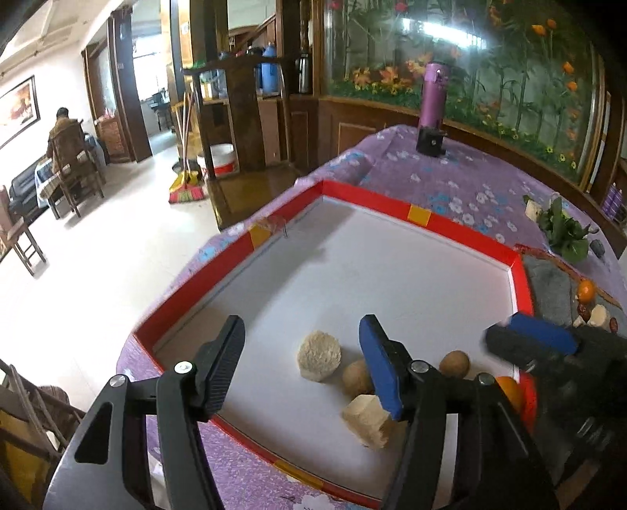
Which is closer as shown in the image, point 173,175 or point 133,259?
point 133,259

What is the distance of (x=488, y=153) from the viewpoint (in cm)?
92.4

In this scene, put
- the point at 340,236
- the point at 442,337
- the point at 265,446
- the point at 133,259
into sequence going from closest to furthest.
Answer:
the point at 265,446, the point at 442,337, the point at 340,236, the point at 133,259

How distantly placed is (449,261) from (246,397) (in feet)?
0.721

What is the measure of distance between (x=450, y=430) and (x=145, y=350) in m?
0.194

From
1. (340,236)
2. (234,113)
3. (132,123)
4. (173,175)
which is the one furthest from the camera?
(132,123)

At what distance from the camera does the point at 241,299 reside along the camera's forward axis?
177mm

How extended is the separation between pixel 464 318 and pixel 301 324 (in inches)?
5.38

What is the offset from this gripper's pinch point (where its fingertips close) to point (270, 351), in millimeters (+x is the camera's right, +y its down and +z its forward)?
(-19, 26, 17)

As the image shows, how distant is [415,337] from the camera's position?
0.154 m

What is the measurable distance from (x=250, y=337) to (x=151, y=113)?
4.951 m

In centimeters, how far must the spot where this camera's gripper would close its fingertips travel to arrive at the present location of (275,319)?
4.0

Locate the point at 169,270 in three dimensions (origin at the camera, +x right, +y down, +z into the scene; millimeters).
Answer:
(-751, 76, 1242)

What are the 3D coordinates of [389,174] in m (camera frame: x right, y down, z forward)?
(0.145, -0.135, 0.361)

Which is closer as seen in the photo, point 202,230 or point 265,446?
point 265,446

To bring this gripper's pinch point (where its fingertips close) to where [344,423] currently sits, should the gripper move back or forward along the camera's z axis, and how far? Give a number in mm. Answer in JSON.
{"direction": "back", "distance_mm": 18}

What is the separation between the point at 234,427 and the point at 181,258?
137.9 cm

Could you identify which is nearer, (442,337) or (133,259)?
(442,337)

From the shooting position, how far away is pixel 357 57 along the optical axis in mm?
1016

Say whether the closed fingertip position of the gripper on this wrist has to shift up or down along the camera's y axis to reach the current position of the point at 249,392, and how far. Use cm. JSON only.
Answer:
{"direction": "down", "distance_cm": 4.6}

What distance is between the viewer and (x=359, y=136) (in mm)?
1277

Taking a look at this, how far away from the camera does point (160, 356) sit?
136 millimetres

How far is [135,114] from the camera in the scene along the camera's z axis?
2381 millimetres

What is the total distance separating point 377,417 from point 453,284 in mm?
155

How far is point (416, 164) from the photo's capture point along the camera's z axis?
0.404 m

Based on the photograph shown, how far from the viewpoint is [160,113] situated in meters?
3.418

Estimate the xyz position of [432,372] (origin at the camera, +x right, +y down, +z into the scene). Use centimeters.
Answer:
(4.6, 4.0, 6.8)
